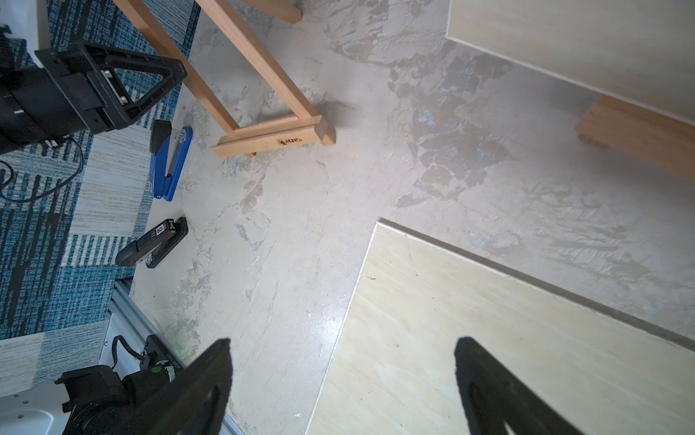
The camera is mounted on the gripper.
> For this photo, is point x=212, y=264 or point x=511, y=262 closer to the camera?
point x=511, y=262
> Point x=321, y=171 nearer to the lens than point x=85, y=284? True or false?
true
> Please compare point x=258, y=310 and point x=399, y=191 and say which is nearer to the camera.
point x=399, y=191
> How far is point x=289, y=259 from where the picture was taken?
approx. 352 millimeters
